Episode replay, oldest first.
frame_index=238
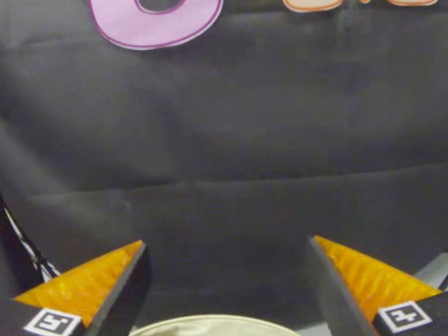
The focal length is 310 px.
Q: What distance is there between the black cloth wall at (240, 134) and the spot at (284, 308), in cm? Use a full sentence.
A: The straight-line distance between the black cloth wall at (240, 134) and the spot at (284, 308) is 61.0 cm.
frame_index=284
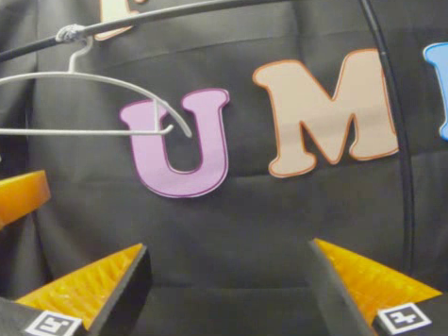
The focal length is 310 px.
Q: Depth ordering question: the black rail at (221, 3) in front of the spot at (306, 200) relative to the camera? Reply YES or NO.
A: YES.
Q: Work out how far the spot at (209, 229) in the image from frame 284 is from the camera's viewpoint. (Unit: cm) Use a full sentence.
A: Measured from the camera, the spot at (209, 229) in the image from frame 284 is 74.9 cm away.
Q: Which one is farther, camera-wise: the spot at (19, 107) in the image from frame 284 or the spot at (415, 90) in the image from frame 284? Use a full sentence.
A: Between the spot at (19, 107) in the image from frame 284 and the spot at (415, 90) in the image from frame 284, the one lying at greater depth is the spot at (19, 107) in the image from frame 284.
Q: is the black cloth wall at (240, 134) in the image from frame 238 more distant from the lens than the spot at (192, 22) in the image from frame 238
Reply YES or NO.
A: YES.
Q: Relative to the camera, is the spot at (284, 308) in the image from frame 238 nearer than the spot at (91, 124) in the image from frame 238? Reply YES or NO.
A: NO.
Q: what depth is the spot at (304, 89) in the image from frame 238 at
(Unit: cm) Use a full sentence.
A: The camera sees the spot at (304, 89) in the image from frame 238 at a depth of 48.9 cm.
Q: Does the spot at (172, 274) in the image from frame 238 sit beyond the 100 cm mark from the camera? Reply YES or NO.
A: NO.
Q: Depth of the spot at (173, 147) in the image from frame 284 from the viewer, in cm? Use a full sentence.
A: The spot at (173, 147) in the image from frame 284 appears at a camera distance of 75.2 cm.
